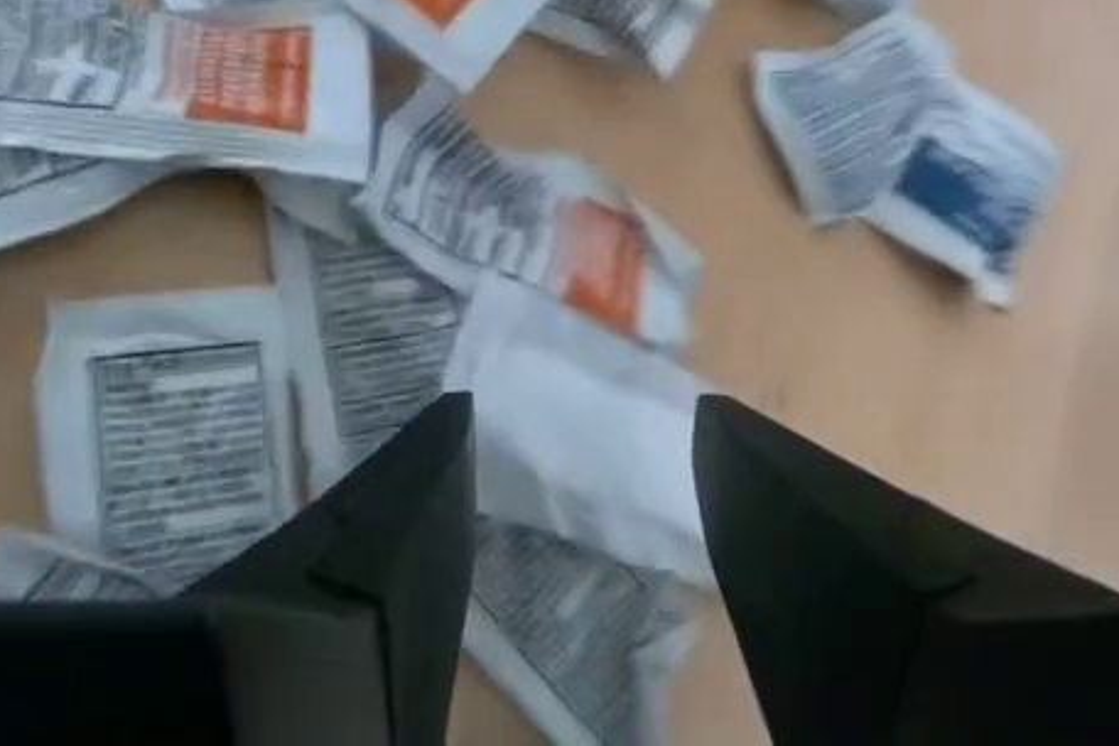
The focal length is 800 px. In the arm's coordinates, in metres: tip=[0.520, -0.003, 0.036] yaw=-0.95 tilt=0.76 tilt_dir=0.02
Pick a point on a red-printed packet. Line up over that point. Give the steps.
Red-printed packet: at (82, 74)
Where the gripper would land: (530, 446)
Gap right in the picture ~ -0.065 m
Gap up in the picture ~ 0.044 m
Picture right, in the arm's axes = (cos(yaw), sin(yaw)) = (cos(-0.95), sin(-0.95)) = (0.582, -0.813)
Picture up, in the arm's axes = (-sin(yaw), cos(yaw)) = (0.813, 0.582)
Move = gap right * picture right + gap up * picture up = -0.065 * (0.582, -0.813) + 0.044 * (0.813, 0.582) = (-0.002, 0.078) m
Target = tip + move = (0.520, -0.003) + (-0.002, 0.078) = (0.518, 0.075) m
Length of the move = sqrt((-0.002)**2 + 0.078**2) = 0.078 m
Lined up already (within 0.02 m)? 0.078 >= 0.02, so no
